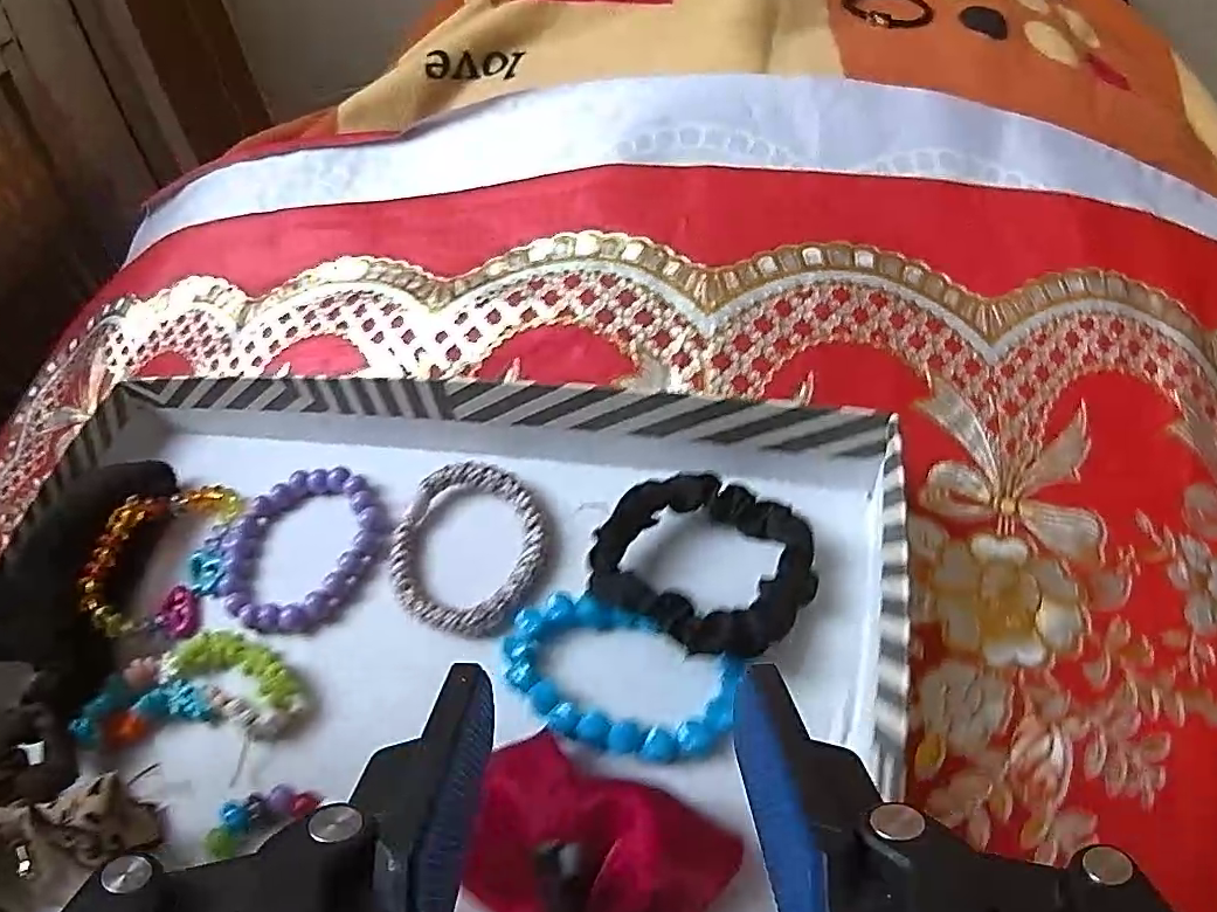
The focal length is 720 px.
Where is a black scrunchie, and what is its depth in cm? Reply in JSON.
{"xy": [734, 631], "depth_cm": 19.2}
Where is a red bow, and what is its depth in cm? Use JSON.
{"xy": [656, 858], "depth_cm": 15.1}
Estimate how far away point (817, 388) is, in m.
0.24
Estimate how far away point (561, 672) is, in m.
0.20
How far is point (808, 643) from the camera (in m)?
0.20
